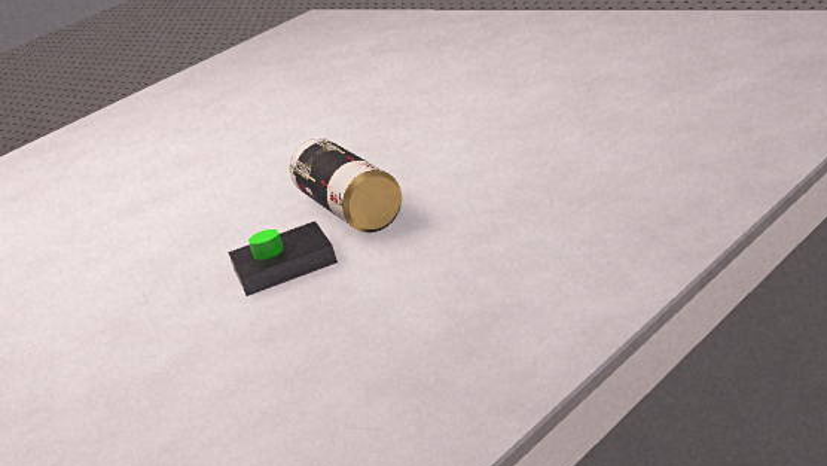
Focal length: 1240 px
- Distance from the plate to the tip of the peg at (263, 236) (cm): 1.5
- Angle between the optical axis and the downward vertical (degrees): 66
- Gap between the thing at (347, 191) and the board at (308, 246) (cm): 1.6
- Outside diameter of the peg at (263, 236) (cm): 2.5
